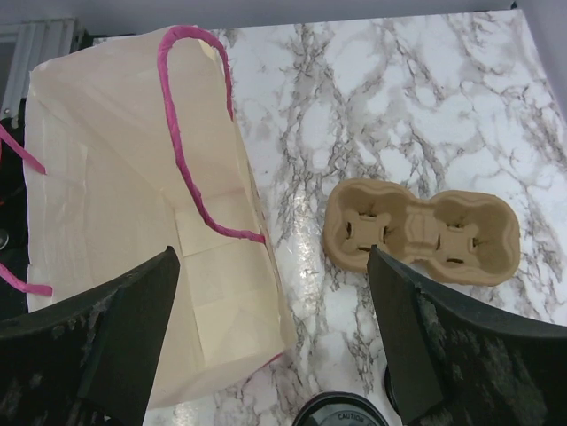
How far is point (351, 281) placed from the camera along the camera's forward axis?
0.43 meters

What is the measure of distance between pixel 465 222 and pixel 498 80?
25.5 cm

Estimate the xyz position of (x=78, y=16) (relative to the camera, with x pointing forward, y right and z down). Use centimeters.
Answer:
(56.5, -34.1, -32.5)

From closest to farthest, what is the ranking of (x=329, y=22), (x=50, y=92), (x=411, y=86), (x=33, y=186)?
(x=33, y=186) < (x=50, y=92) < (x=411, y=86) < (x=329, y=22)

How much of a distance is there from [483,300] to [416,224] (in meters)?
0.14

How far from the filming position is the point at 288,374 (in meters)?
0.40

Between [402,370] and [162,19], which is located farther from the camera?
[162,19]

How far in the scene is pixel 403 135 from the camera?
0.50m

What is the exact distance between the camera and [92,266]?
0.23 meters

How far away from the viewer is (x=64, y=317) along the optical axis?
8.0 cm

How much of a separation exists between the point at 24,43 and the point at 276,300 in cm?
58.8

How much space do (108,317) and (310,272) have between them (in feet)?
1.18

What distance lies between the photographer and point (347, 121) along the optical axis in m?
0.51

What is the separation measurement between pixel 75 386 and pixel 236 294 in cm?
36.1

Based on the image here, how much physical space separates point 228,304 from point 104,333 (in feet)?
1.15

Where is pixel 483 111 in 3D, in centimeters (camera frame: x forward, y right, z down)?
(50.5, 28.9, -15.1)

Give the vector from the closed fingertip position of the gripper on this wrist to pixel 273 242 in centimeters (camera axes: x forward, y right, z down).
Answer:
(30.3, -1.0, 1.6)

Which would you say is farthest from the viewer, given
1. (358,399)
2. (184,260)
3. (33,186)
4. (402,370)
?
(184,260)

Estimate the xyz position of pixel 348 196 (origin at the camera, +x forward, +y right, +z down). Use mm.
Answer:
(414, 74, -22)

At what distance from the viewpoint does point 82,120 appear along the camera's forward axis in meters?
0.26

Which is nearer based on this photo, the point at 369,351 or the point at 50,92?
the point at 50,92

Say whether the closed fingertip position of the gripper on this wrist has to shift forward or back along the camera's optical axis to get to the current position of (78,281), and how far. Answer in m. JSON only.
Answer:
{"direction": "forward", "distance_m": 0.058}

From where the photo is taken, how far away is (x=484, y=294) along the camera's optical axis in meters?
0.42

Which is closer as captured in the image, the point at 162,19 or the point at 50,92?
the point at 50,92

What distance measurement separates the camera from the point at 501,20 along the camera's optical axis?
0.56 m

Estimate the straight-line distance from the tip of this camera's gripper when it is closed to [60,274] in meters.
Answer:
0.13

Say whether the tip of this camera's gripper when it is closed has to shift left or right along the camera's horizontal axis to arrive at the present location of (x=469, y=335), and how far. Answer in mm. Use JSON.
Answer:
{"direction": "right", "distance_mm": 42}
